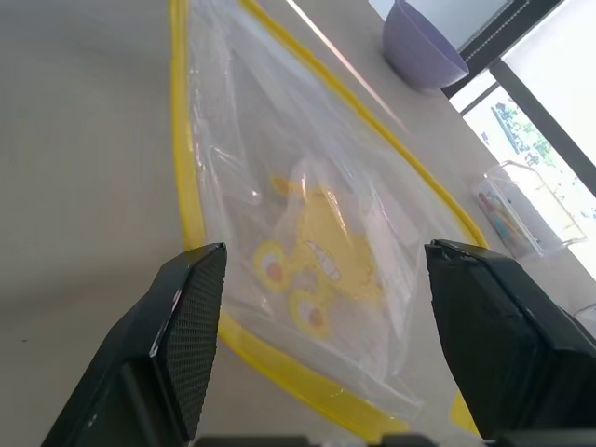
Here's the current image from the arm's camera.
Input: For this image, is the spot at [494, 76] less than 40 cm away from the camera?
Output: no
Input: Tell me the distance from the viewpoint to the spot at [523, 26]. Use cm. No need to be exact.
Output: Estimated at 69 cm.
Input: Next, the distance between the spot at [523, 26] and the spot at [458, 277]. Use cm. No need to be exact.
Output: Roughly 83 cm in a straight line.
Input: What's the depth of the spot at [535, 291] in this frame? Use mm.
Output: 66 mm or so.
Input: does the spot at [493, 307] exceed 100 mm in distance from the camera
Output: no
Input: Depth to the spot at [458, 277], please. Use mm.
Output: Around 81 mm.
